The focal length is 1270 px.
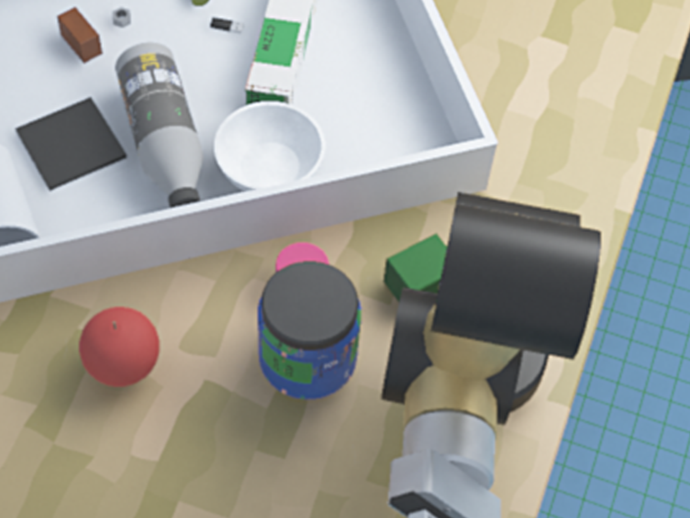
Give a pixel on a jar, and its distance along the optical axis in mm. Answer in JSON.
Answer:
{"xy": [308, 330], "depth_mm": 1061}

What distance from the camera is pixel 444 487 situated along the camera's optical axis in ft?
2.90

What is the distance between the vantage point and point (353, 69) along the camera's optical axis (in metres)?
1.35

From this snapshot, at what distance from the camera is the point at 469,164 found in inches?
48.30

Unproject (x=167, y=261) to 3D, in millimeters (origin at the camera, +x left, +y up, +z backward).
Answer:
(169, -2, -1209)

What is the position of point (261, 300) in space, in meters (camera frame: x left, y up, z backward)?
(0.071, -0.035, -1.076)

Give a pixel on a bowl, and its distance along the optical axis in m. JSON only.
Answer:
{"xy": [269, 146], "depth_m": 1.283}

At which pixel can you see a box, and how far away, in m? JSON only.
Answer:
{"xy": [285, 30], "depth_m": 1.321}

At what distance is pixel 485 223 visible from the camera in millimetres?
841

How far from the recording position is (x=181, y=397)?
113.6 cm

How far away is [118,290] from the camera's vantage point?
1193 mm

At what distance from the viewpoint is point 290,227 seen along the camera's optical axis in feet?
4.01

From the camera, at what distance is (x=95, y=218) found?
1.23 meters
